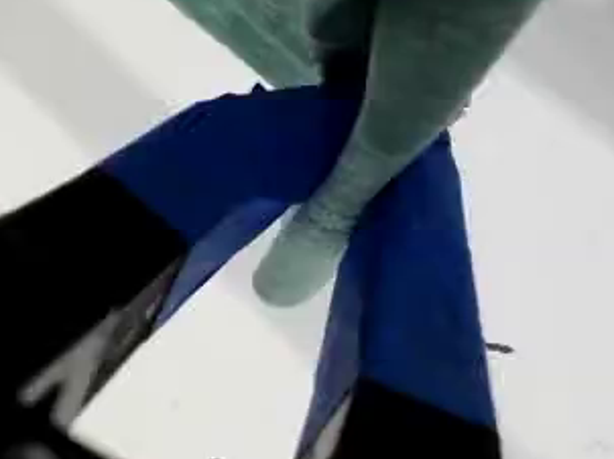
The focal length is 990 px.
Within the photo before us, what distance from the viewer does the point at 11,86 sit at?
0.692 ft

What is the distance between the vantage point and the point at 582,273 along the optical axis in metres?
0.166

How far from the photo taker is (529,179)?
15.8 centimetres

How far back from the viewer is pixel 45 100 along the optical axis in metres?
0.209

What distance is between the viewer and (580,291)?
0.170 metres

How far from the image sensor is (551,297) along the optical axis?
17.4 centimetres

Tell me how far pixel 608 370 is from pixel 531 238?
0.033 metres

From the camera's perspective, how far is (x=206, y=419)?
0.268 metres

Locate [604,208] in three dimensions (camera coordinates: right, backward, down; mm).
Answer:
(47, -154, -3)

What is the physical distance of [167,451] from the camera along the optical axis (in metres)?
0.291

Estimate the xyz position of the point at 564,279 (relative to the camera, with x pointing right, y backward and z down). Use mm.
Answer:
(44, -170, 9)

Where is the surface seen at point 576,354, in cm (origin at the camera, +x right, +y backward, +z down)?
(4.9, -18.2, 2.3)

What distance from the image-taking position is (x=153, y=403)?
276 millimetres
